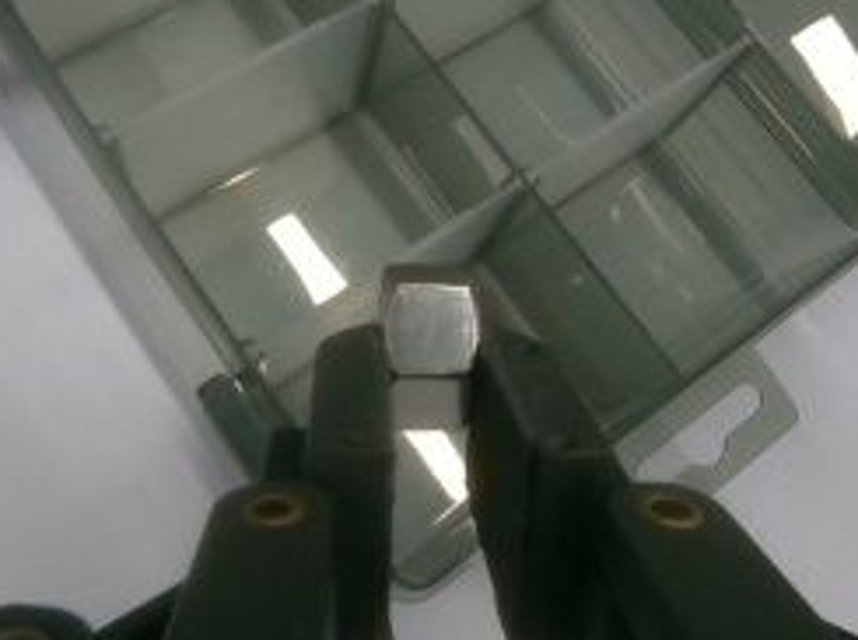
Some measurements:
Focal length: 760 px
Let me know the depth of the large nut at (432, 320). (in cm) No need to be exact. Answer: 9 centimetres
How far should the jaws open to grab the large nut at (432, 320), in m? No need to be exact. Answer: 0.01 metres
